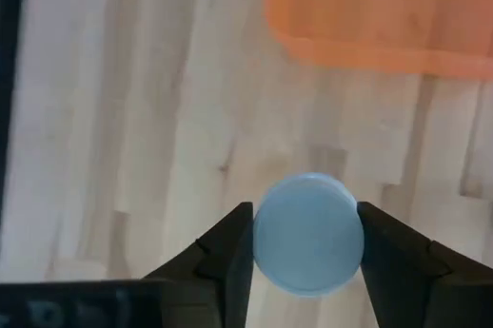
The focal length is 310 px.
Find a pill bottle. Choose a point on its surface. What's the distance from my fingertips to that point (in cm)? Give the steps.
Where the fingertips would meet: at (311, 221), depth ≈ 10.9 cm
Pill bottle: at (309, 233), depth ≈ 9.3 cm
Forward = object depth - fingertip depth = 9.3 - 10.9 = -1.6 cm
Right of the fingertips ≈ -0.2 cm
Down from the fingertips ≈ 0.1 cm
Total distance = √(forward² + right² + down²) = √((-1.6)² + (-0.2)² + 0.1²) = 1.6 cm
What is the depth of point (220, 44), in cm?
23.4
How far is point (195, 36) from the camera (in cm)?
23.5
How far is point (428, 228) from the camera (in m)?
0.233
